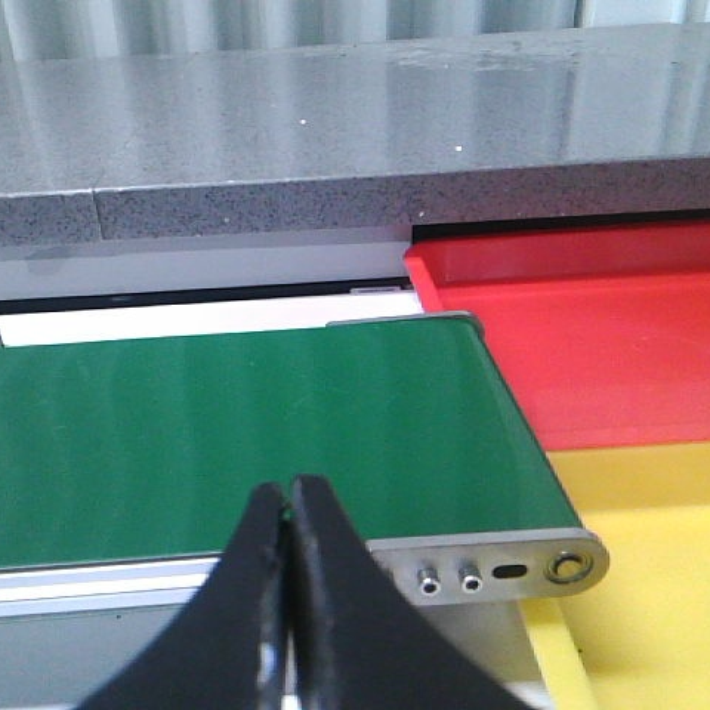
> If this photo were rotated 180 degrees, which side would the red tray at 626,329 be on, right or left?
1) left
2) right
1)
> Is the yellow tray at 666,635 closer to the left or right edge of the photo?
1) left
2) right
2)
